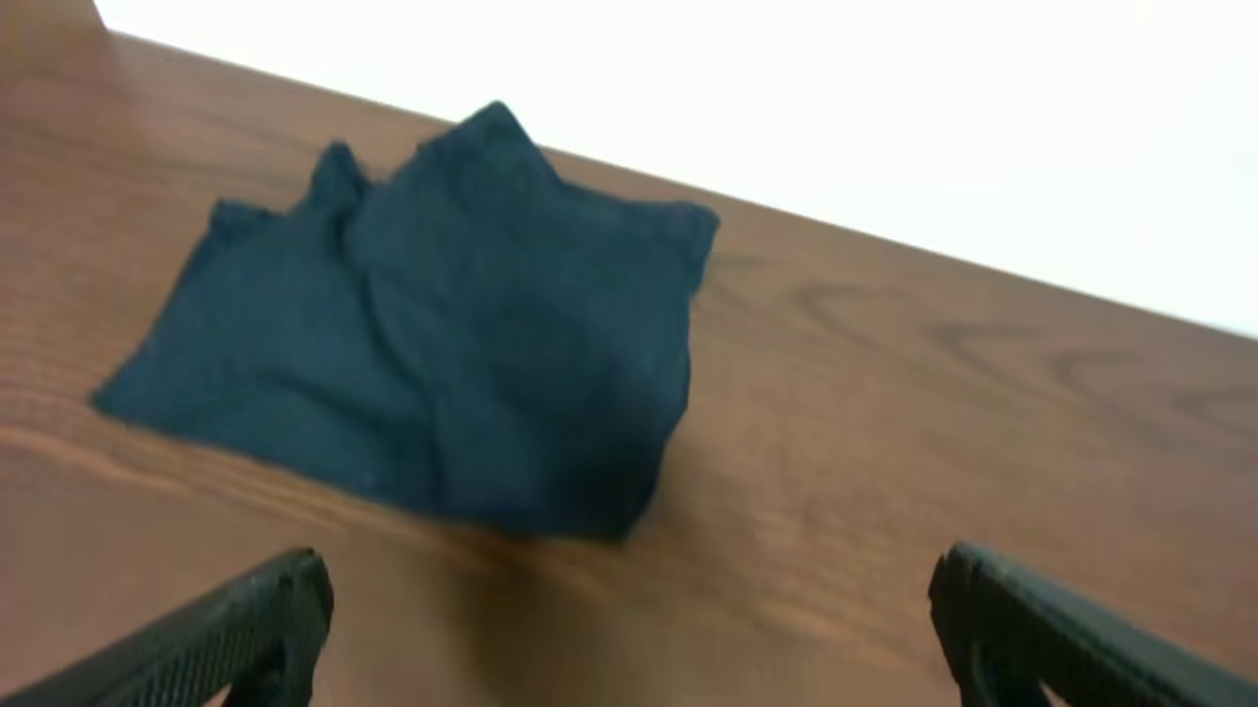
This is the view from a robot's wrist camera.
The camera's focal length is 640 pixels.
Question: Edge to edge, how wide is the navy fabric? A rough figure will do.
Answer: 32 centimeters

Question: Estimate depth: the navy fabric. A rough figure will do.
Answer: 34 centimeters

